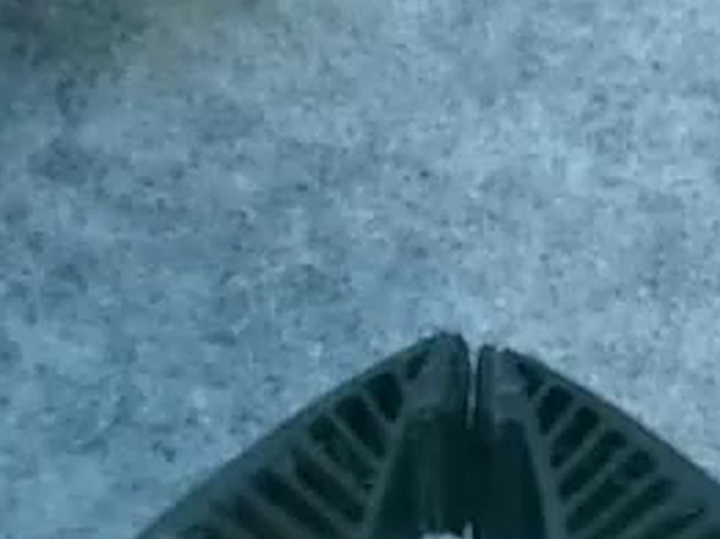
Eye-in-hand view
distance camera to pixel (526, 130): 5.4 in
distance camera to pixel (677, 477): 4.1 in
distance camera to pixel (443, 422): 4.7 in
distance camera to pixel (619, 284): 5.3 in
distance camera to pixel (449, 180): 5.4 in
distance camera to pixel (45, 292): 5.5 in
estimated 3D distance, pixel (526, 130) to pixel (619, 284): 0.8 in
